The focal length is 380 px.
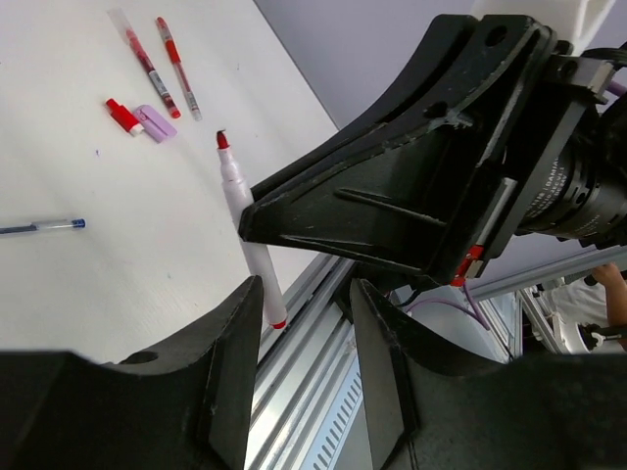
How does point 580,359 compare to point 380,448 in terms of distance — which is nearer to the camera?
point 580,359

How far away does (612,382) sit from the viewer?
3.2 cm

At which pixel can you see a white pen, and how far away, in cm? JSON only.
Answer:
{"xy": [235, 191], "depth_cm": 13.5}

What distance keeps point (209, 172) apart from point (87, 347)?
23.4 centimetres

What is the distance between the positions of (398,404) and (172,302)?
0.320 m

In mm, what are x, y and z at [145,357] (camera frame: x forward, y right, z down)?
(74, -33, 23)

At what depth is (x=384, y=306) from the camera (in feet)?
0.358

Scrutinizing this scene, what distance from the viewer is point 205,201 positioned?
16.88 inches

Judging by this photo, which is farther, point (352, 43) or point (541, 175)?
point (352, 43)

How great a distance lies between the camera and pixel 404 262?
6.39 inches

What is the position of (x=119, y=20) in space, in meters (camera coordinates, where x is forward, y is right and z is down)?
(0.438, -0.227, -0.254)

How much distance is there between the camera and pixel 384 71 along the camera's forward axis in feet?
2.490

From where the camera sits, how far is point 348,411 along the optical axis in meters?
0.463

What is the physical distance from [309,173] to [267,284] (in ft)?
0.159

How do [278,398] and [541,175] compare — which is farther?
[278,398]

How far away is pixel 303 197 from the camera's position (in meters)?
0.139

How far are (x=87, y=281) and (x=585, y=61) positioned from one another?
0.340 m

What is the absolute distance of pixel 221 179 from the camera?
1.509 feet
